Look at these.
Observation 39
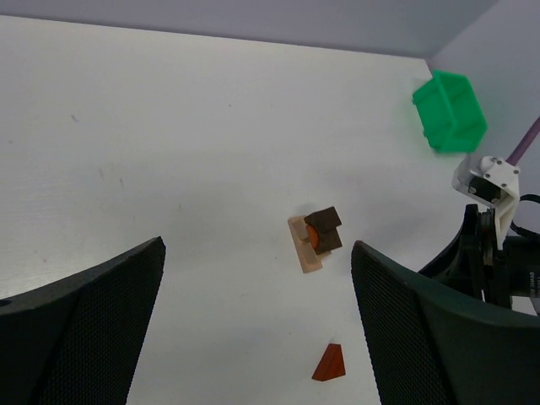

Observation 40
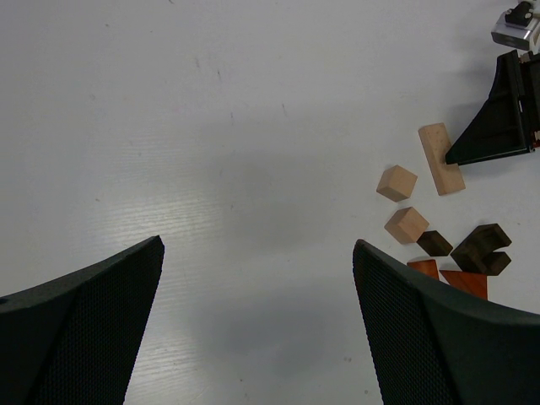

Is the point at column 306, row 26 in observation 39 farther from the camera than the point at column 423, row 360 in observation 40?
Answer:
Yes
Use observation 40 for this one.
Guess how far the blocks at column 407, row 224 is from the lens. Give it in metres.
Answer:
0.370
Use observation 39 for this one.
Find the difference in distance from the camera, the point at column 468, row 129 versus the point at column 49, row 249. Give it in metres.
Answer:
0.384
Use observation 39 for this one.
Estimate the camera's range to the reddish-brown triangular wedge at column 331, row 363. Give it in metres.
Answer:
0.469
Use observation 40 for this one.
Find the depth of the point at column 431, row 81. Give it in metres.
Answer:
0.442
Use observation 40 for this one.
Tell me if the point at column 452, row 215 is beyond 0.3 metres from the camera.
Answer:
Yes
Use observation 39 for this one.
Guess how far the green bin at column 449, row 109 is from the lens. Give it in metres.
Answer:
0.715
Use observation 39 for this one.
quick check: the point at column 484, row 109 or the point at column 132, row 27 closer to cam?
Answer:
point at column 132, row 27
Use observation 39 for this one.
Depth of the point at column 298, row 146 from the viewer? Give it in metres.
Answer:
0.603
